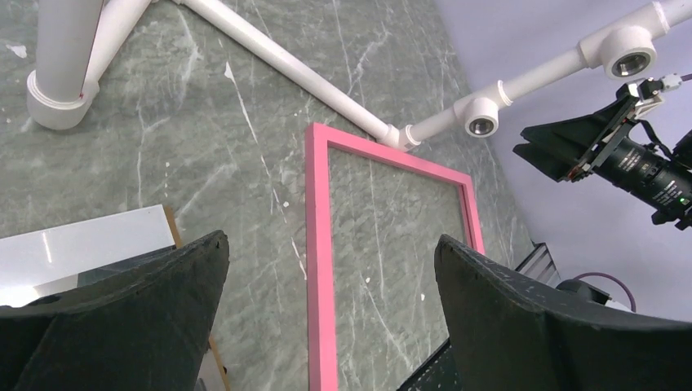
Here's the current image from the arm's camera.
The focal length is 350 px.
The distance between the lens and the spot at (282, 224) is 0.388 m.
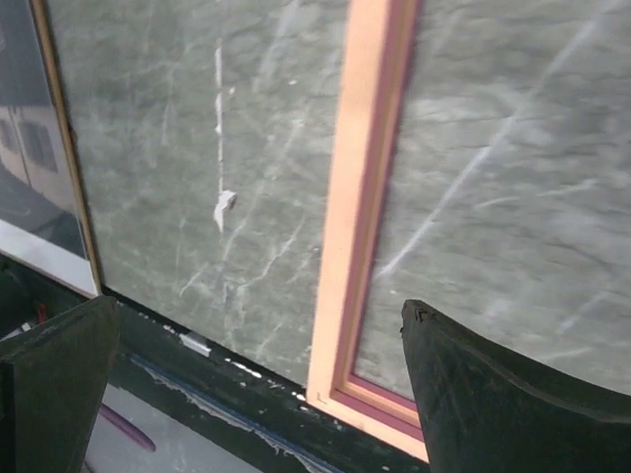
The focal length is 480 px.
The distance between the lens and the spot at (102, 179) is 0.332 m.
